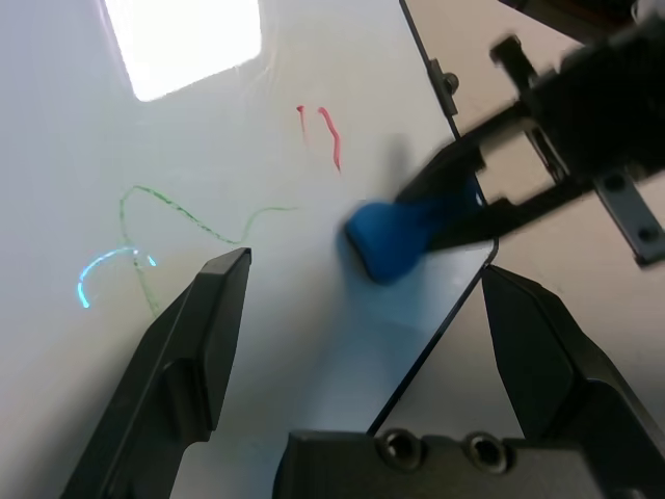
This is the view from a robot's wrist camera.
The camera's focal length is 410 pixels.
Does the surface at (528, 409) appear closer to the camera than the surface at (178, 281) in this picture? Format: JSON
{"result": true}

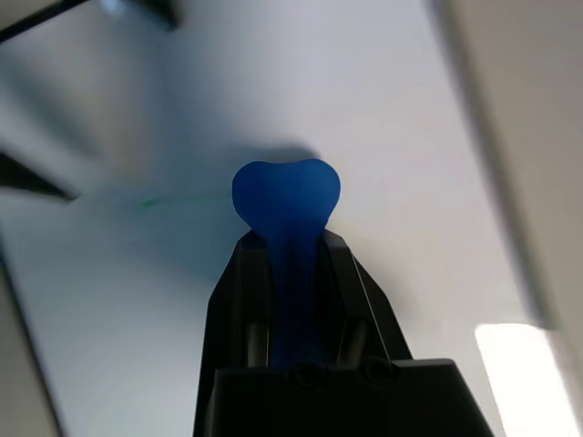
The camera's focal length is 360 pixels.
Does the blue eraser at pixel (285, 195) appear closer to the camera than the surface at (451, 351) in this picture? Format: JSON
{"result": true}

